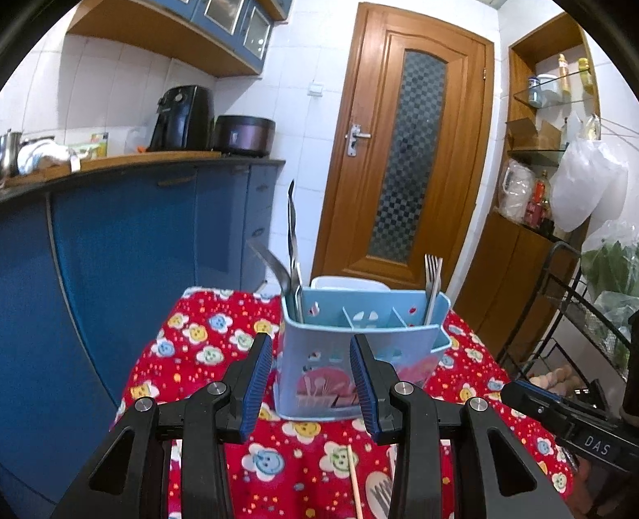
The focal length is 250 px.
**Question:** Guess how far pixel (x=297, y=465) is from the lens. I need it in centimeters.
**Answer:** about 17.7 centimeters

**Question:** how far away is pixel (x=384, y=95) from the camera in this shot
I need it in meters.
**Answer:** about 1.126 meters

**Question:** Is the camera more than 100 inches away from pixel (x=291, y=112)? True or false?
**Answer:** false

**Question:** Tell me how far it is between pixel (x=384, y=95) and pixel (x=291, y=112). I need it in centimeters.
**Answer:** about 52.1 centimeters

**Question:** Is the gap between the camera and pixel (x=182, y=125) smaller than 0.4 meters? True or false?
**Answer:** false

